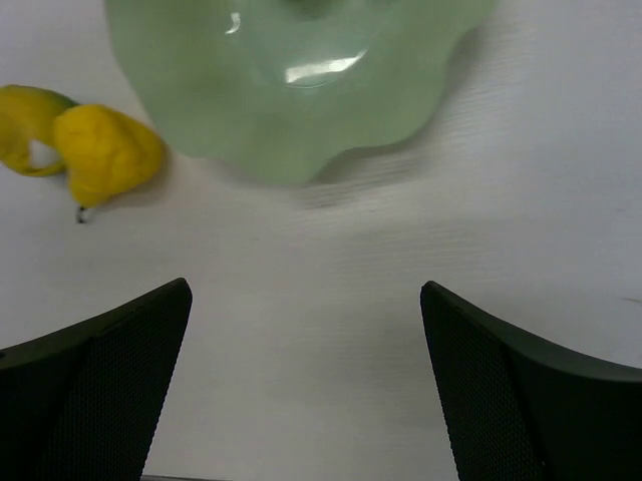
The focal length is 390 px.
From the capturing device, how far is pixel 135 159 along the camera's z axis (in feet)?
0.913

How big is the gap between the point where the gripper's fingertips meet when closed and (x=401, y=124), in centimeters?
11.5

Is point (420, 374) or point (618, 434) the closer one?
point (618, 434)

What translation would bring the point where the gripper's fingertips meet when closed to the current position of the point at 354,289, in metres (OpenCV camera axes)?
(0.030, 0.014, 0.135)

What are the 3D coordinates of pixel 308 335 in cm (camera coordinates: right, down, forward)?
(-1.0, 6.8, 29.9)

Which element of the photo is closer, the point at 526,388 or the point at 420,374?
the point at 526,388

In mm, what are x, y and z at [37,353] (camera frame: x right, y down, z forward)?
(-59, 22, 80)

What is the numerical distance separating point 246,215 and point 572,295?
8.99 inches

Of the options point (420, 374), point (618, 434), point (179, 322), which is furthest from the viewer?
point (420, 374)

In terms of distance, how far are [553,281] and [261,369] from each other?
221 mm

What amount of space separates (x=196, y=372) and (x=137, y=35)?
0.253 m

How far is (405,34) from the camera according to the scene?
0.789ft

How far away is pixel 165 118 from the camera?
0.795 feet

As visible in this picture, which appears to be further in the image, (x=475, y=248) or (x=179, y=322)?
(x=475, y=248)

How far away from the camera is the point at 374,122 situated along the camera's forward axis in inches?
8.77

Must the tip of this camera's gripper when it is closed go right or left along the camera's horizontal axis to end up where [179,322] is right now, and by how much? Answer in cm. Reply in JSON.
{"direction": "left", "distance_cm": 4.5}

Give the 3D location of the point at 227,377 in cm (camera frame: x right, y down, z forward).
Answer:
(-7.8, 10.8, 32.3)

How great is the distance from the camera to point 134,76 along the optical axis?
239 millimetres

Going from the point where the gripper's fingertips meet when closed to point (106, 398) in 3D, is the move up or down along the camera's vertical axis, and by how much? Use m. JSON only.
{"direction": "down", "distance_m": 0.021}

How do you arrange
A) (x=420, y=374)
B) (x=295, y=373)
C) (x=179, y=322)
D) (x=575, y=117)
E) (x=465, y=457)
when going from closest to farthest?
(x=465, y=457)
(x=179, y=322)
(x=575, y=117)
(x=420, y=374)
(x=295, y=373)

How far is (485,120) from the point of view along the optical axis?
0.246 meters

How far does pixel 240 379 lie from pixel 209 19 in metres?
0.269

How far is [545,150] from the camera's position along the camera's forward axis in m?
0.239

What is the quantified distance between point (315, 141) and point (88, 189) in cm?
17.6

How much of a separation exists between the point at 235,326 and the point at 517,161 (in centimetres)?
23.5

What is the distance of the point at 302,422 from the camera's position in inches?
12.30

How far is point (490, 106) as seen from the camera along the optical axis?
24.4cm
